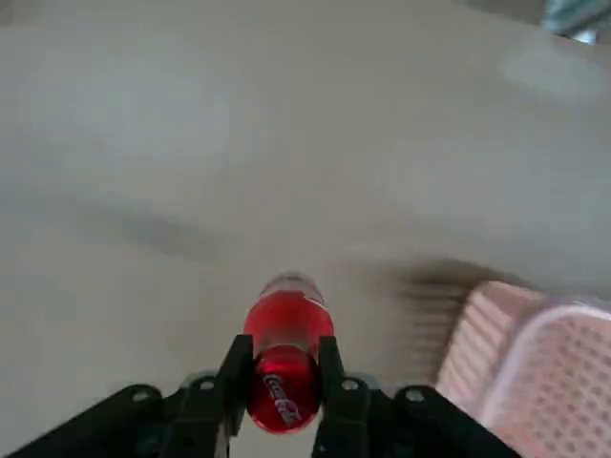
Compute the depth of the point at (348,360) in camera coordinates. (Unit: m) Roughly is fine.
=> 0.58 m.
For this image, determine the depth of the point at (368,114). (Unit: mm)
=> 519 mm.
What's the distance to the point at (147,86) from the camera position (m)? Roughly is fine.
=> 0.51 m.
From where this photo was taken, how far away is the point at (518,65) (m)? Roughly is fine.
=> 0.51 m.
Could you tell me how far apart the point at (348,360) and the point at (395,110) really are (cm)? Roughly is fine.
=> 38 cm.
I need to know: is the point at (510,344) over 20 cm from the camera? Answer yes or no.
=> Yes.
